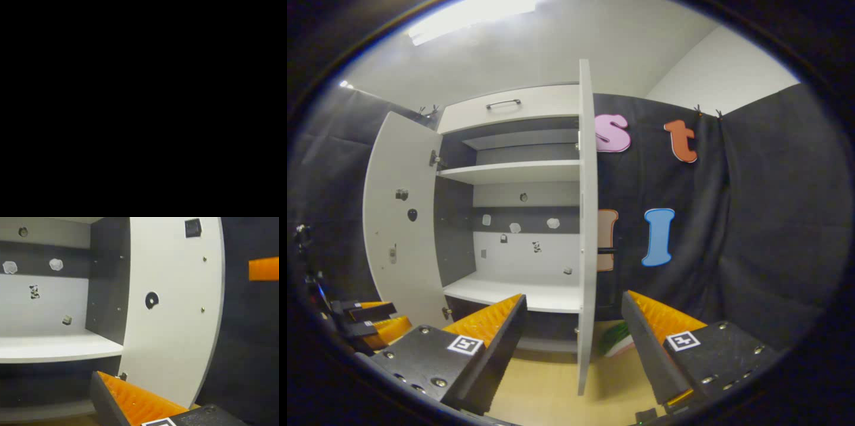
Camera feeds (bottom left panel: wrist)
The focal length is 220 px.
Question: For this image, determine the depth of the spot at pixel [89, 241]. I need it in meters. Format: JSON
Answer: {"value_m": 0.697}

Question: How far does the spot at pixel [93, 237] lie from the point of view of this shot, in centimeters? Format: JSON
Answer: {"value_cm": 67.9}

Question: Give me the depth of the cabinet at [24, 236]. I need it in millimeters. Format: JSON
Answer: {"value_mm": 543}

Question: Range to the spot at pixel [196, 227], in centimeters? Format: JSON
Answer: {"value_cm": 36.0}

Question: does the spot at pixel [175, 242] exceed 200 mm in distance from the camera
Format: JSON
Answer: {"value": true}

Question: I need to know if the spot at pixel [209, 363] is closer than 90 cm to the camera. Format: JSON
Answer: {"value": true}

